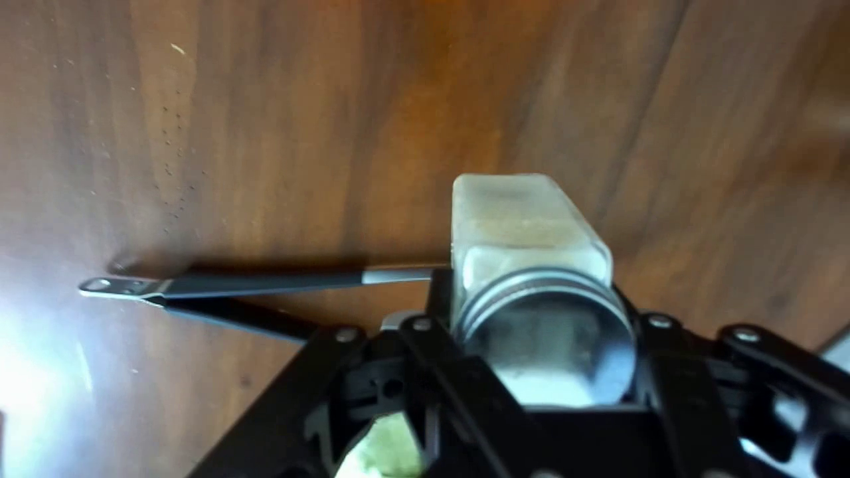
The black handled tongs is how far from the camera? around 31.0cm
